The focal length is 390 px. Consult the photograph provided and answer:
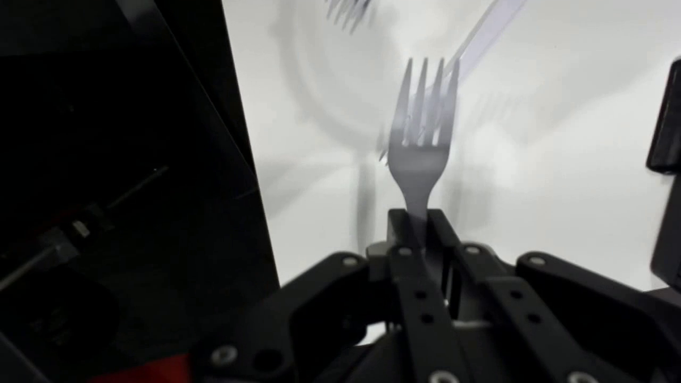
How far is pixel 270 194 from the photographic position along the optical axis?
0.27 m

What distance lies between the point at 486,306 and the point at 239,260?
3.440 feet

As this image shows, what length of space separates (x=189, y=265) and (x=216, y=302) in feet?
0.47

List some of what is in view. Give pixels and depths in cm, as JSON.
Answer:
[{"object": "white fork", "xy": [418, 163], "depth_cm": 16.0}, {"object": "white rectangular tabletop", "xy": [558, 213], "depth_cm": 27.7}]

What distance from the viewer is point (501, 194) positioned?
27.2cm

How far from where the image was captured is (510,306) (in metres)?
0.09

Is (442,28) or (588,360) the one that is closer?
(588,360)

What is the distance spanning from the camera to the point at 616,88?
24.8 centimetres

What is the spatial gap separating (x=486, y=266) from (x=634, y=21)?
21.5 cm

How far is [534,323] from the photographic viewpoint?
0.09 m

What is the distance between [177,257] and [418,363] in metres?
1.11

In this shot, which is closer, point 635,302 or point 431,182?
point 635,302

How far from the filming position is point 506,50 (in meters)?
0.24

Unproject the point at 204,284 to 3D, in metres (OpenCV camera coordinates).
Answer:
(-0.395, 0.260, 1.110)

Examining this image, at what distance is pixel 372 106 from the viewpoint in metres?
0.25

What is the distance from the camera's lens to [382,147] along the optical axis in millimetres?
260

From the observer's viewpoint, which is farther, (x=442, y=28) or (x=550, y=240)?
(x=550, y=240)

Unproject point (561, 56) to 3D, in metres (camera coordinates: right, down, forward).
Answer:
(0.134, -0.085, 0.240)
